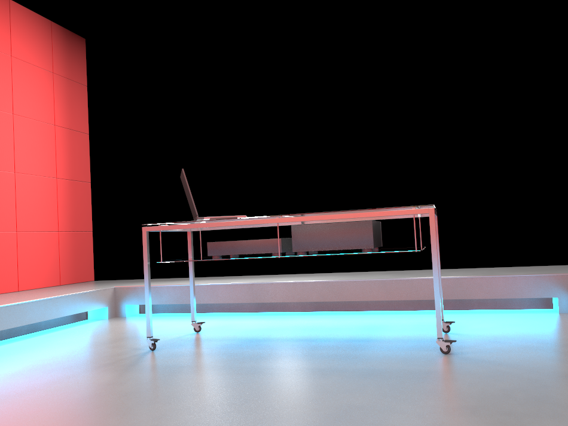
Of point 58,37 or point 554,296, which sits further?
point 58,37

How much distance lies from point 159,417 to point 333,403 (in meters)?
0.58

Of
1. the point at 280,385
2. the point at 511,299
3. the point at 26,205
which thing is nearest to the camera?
the point at 280,385

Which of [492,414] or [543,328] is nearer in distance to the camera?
[492,414]

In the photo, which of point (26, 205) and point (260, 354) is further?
point (26, 205)

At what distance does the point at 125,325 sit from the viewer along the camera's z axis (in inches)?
153

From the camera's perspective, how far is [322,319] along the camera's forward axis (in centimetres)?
366

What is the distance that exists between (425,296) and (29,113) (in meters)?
3.68

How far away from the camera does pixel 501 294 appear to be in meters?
3.49

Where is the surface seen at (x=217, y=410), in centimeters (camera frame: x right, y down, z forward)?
(-22, 67, 179)

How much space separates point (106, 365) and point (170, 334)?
2.73 feet

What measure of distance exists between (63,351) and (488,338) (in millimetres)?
2315

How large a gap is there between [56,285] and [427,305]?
329 centimetres

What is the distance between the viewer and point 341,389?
195 cm

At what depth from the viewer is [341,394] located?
1.89 metres

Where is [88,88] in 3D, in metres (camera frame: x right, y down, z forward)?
(-2.02, -1.29, 5.47)

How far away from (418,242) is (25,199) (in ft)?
11.1

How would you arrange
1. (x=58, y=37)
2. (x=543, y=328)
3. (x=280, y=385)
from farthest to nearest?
(x=58, y=37)
(x=543, y=328)
(x=280, y=385)

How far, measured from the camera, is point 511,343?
8.44 feet

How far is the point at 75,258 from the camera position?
5128mm

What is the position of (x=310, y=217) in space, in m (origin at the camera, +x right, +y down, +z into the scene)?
(0.13, 0.02, 2.63)

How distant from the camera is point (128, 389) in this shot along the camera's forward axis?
83.0 inches

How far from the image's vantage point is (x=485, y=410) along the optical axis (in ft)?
5.39
